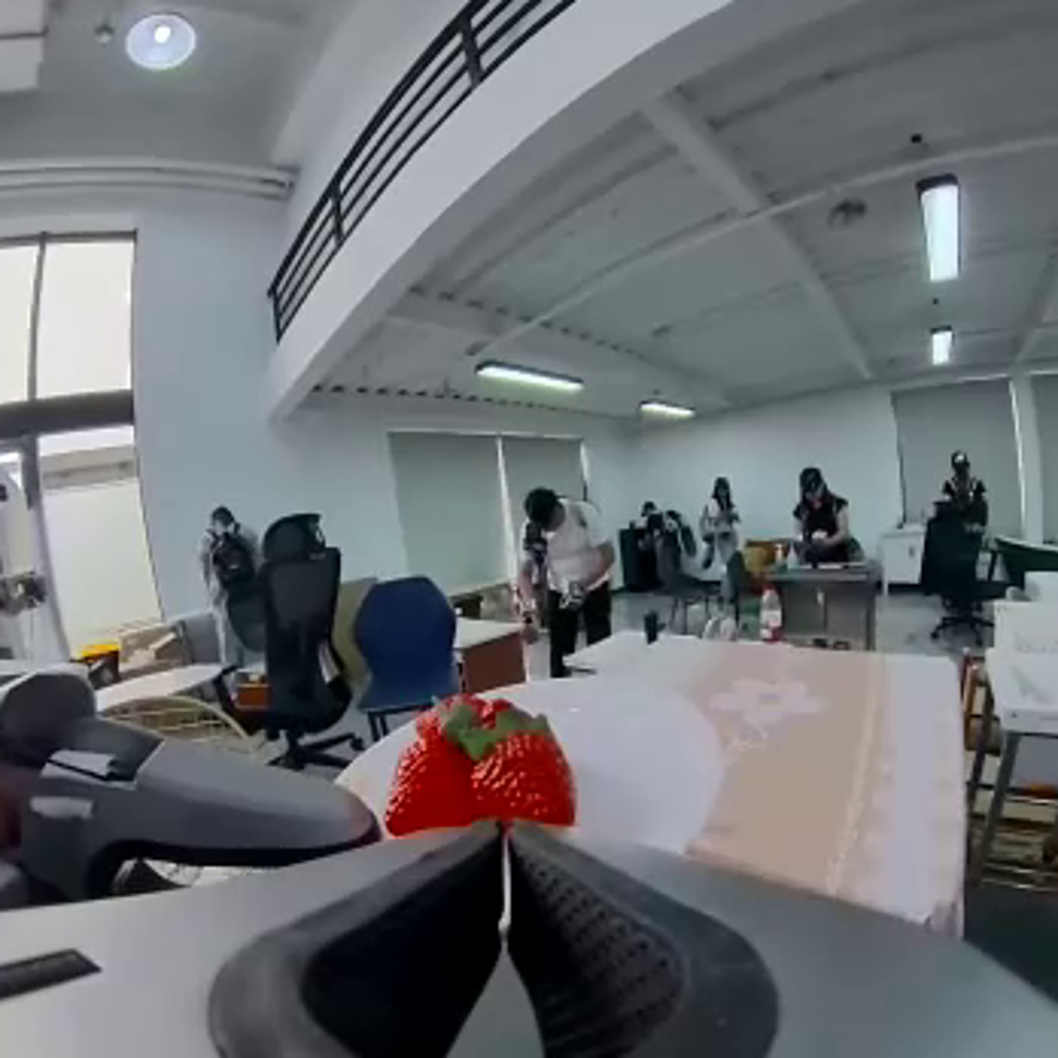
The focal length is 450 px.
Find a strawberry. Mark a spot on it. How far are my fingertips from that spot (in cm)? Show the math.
Where the fingertips would meet: pixel (478, 812), depth ≈ 10.7 cm
Strawberry: pixel (478, 770), depth ≈ 14.2 cm
Forward = object depth - fingertip depth = 14.2 - 10.7 = 3.5 cm
Right of the fingertips ≈ -0.2 cm
Down from the fingertips ≈ 0.3 cm
Distance = √(forward² + right² + down²) = √(3.5² + (-0.2)² + 0.3²) = 3.5 cm
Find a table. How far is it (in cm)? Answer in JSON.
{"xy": [798, 746], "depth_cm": 52.0}
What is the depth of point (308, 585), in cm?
171.0
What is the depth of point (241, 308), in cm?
360.6
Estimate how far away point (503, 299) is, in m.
2.901
